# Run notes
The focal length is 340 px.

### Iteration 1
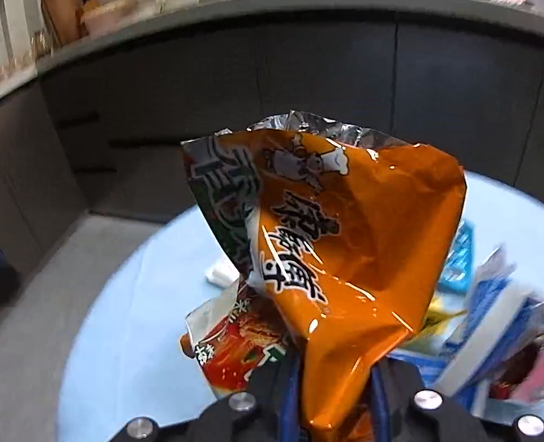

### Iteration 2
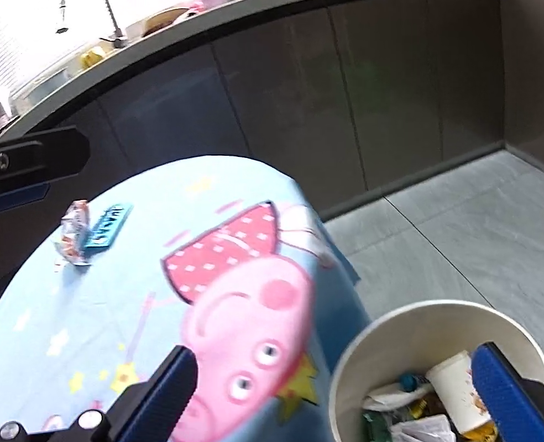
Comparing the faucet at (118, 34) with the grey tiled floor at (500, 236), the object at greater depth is the faucet.
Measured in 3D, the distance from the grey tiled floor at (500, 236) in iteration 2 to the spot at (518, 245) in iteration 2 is 65 mm.
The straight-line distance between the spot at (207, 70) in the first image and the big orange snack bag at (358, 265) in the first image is 863 mm.
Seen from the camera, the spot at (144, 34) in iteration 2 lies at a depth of 1010 mm.
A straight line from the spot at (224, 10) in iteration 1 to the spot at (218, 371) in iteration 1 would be 823 mm long.
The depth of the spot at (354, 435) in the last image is 293 mm.
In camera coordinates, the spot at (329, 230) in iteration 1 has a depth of 111 mm.
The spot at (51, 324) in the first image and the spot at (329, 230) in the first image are 1273 mm apart.
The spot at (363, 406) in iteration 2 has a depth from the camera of 322 mm.
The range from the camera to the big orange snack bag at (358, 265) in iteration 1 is 109 mm.
